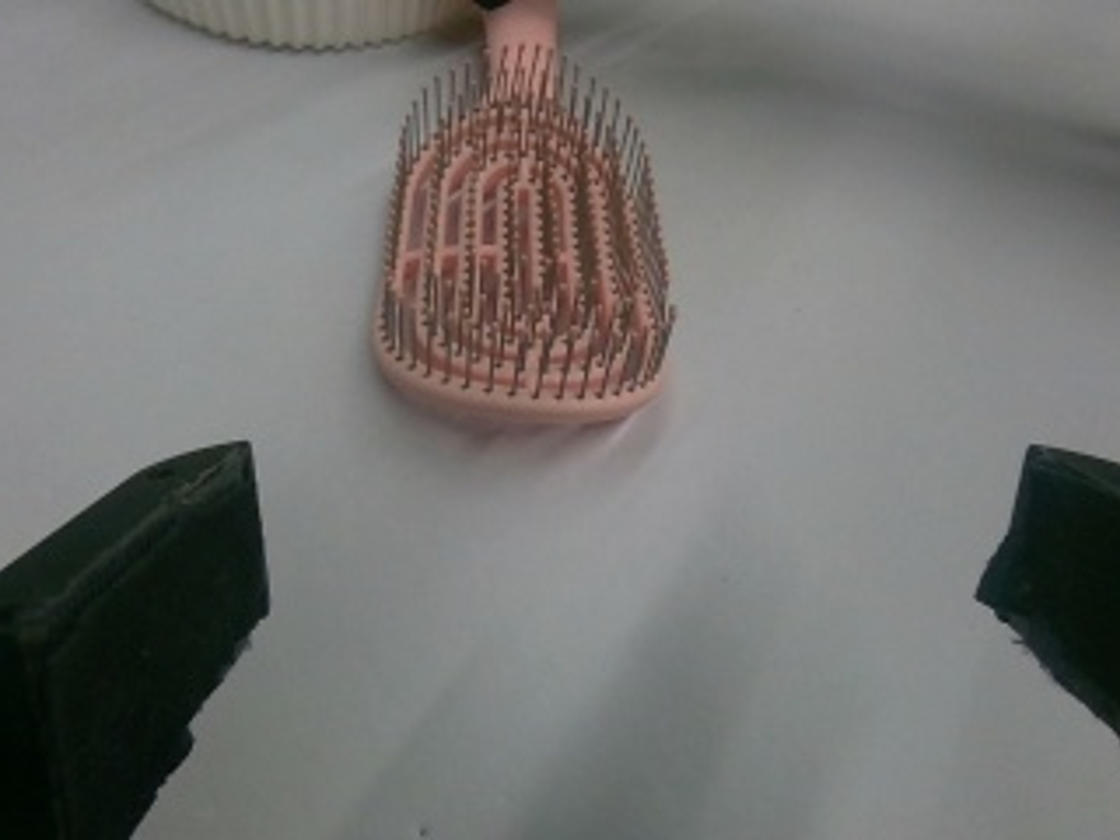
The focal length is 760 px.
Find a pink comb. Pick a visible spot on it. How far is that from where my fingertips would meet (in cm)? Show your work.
Where the fingertips would meet: pixel (632, 463), depth ≈ 11.2 cm
Pink comb: pixel (523, 309), depth ≈ 18.2 cm
Ahead = object depth - fingertip depth = 18.2 - 11.2 = 7.0 cm
Right of the fingertips ≈ -1.9 cm
Down from the fingertips ≈ -3.3 cm
Straight-line distance = sqrt(ahead^2 + right^2 + down^2) = sqrt(7.0^2 + (-1.9)^2 + (-3.3)^2) = 8.0 cm
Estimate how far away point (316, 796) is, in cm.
12.3
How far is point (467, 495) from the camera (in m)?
0.165
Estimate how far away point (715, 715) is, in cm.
14.2
